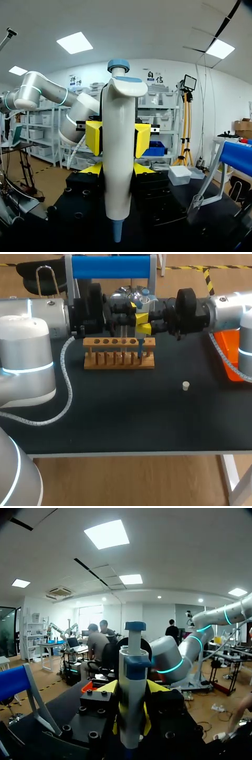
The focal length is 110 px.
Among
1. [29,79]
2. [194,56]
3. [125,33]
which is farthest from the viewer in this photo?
[194,56]

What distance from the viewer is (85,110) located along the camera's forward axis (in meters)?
0.327

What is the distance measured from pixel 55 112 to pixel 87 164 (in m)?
1.526

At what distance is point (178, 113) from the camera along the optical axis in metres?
1.942

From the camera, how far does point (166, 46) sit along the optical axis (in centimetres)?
173.1

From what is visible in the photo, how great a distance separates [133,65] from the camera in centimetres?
234.1

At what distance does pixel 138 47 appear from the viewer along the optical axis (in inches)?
73.86

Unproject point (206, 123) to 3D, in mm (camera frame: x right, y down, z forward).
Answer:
(1930, -52, 2154)

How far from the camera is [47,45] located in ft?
4.606

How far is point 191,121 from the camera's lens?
219.4cm

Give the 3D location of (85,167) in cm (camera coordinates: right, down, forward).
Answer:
(-76.9, 81.0, 195.2)

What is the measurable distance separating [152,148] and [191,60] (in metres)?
2.327

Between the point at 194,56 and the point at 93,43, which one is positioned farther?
the point at 194,56

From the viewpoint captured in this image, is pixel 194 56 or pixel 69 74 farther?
pixel 69 74

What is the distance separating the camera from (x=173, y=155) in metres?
1.752

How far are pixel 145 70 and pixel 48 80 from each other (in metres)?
2.313

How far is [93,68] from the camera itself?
2.471 meters

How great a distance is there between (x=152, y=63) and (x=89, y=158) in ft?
8.271

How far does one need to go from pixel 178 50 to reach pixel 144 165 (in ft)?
8.216

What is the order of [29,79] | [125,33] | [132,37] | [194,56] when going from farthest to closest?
[194,56]
[132,37]
[125,33]
[29,79]

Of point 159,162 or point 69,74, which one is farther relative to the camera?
point 69,74

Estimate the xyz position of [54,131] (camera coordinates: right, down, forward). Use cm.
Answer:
(-176.4, 16.3, 235.1)

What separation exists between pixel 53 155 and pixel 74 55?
7.906 ft
